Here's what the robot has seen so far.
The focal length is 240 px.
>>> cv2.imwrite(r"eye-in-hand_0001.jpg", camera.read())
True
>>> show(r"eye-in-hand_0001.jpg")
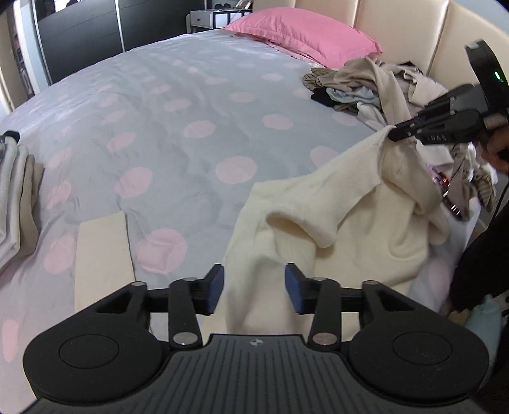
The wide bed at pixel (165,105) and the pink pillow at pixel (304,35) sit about 0.739 m from each other.
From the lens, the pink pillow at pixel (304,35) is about 0.827 m away.
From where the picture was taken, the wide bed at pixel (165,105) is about 0.541 m away.
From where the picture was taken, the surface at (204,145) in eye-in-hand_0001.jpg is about 0.432 m away.
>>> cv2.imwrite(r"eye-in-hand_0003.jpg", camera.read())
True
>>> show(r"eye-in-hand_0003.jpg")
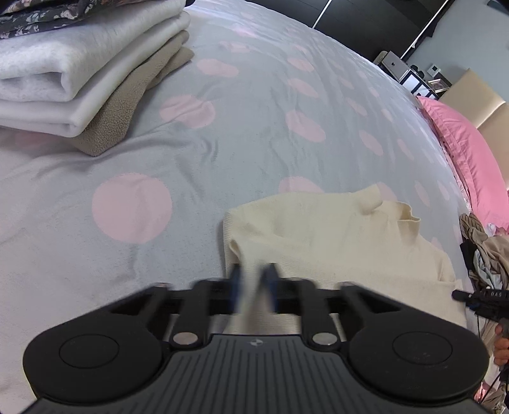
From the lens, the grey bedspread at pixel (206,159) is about 0.239 m away.
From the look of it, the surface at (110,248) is 0.159 m from the camera.
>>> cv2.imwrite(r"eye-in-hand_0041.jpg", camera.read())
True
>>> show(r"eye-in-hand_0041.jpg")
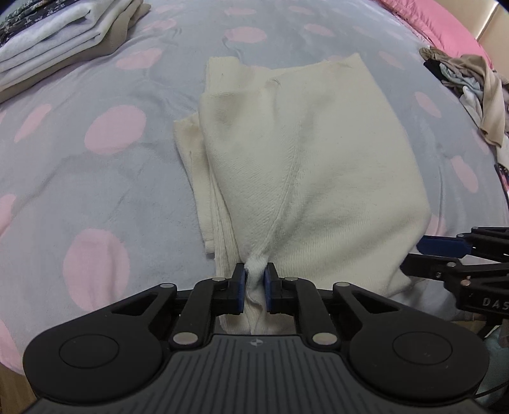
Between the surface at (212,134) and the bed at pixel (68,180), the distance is 0.163 m.
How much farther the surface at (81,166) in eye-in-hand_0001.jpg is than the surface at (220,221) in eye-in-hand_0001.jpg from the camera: 0.067 m.
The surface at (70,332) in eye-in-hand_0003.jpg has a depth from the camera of 0.049 m.
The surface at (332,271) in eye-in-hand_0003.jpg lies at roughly 0.208 m from the camera.
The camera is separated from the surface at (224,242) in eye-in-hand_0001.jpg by 0.303 m.
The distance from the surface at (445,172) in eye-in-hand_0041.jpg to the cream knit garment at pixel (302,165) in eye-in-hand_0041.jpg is 0.256 m.
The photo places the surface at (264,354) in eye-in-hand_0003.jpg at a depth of 0.054 m.
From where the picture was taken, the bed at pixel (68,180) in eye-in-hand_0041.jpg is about 0.183 m away.
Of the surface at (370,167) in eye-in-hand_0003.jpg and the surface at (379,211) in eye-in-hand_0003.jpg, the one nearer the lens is the surface at (379,211) in eye-in-hand_0003.jpg.
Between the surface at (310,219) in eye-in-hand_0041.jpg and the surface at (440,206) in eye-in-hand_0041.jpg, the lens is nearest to the surface at (310,219) in eye-in-hand_0041.jpg.
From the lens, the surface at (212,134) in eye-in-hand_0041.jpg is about 0.158 m away.
